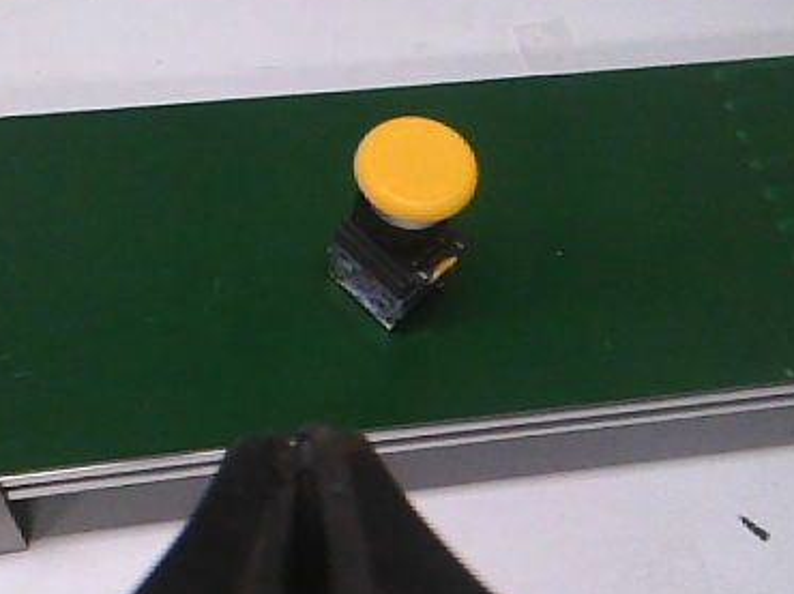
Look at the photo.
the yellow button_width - 3.6 centimetres
